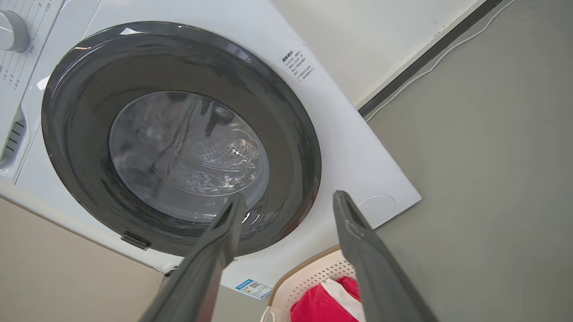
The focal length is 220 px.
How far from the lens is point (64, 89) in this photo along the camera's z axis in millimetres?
303

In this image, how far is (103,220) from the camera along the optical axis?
43.6 centimetres

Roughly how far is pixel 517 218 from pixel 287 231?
1.451ft

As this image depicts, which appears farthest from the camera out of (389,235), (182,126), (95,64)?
(389,235)

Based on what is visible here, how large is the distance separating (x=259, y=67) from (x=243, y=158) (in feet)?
0.646

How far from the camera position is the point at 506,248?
36.9cm

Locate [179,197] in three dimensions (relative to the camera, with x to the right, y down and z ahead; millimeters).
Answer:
(-233, 80, 479)

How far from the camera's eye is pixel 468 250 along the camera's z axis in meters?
0.412

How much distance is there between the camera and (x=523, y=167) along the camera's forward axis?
423 millimetres

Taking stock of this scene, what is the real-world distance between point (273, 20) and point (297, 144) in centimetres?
19.1

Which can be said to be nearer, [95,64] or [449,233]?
[95,64]

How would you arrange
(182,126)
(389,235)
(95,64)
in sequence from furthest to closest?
(389,235)
(182,126)
(95,64)

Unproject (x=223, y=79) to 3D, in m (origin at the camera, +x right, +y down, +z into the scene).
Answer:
(-0.089, -0.118, 0.316)

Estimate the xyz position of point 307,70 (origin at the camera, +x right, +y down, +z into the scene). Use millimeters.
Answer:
(37, -146, 349)

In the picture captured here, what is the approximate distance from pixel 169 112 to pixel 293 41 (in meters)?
0.238

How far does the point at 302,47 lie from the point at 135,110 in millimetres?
292

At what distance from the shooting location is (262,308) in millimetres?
713

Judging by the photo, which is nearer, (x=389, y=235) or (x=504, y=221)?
(x=504, y=221)

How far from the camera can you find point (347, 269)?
494 mm

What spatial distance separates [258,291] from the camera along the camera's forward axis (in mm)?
668

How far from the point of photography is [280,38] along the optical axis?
0.326 m

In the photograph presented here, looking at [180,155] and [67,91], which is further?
[180,155]

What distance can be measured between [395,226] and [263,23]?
0.541 meters
